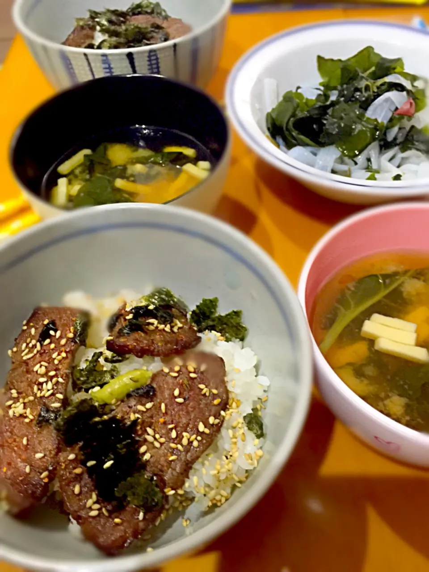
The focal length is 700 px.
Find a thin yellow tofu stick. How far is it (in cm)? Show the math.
Position in the image: (387, 333)
Edges: (362, 328), (416, 339)
Span in the image = sqrt((416 - 362)^2 + (339 - 328)^2) = 55 px
Actual span ≈ 2.5 cm
Distance = focal length * actual span / span in the image = 700 * 2.5 / 55 = 31.8 cm
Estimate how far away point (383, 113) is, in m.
0.40
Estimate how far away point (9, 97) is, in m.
0.46
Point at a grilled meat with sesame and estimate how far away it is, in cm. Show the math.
Position in the image: (157, 445)
Edges: (83, 535), (220, 359)
Span in the image = sqrt((220 - 83)^2 + (535 - 359)^2) = 223 px
Actual span ≈ 8.6 cm
Distance = focal length * actual span / span in the image = 700 * 8.6 / 223 = 27.0 cm
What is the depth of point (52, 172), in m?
0.36
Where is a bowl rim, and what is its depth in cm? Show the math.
Position in the image: (107, 80)
Edges: (10, 142), (229, 123)
Span in the image = sqrt((229 - 10)^2 + (142 - 123)^2) = 220 px
Actual span ≈ 10.9 cm
Distance = focal length * actual span / span in the image = 700 * 10.9 / 220 = 34.7 cm
